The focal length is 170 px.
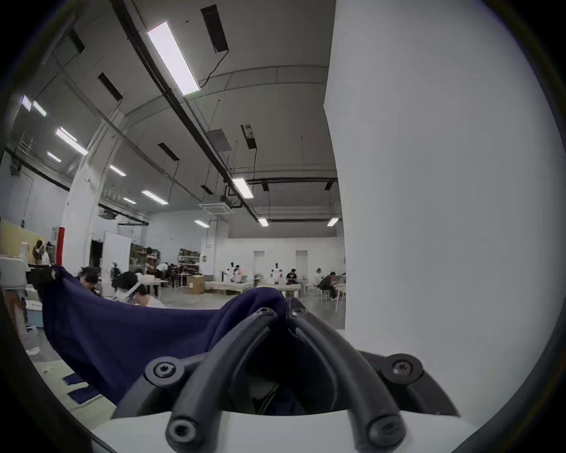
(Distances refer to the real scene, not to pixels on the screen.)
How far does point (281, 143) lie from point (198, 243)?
24.845 feet

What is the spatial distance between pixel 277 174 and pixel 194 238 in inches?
254.77

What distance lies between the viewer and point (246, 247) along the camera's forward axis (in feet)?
28.932

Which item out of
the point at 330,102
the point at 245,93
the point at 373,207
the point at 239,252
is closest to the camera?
the point at 373,207

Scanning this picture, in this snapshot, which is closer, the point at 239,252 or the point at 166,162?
the point at 166,162

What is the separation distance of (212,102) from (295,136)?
9.228ft

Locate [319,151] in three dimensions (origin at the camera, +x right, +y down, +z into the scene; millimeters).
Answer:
(1330, -2754, 5619)

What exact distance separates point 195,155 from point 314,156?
460.5cm

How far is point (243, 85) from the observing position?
2661 mm

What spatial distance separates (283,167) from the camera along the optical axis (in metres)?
6.611

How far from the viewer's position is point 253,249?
880.2 cm

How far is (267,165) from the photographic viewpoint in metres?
6.475

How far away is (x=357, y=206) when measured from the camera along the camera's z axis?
3.211 feet

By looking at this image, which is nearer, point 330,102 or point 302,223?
point 330,102

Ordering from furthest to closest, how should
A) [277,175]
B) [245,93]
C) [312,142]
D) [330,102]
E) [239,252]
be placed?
[239,252] > [277,175] > [312,142] > [245,93] > [330,102]

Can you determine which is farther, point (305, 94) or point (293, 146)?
point (293, 146)

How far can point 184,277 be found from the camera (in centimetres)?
794.6

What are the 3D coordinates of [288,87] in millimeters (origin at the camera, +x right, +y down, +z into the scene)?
(138, -3406, 3188)

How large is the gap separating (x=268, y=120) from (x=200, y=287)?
720.8 centimetres

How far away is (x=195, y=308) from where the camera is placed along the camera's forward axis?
4.359m

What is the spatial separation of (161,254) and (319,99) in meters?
11.694

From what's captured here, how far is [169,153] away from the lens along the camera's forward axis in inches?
202.49

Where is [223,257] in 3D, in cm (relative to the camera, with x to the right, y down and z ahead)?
(-325.5, 166.9, 867.7)
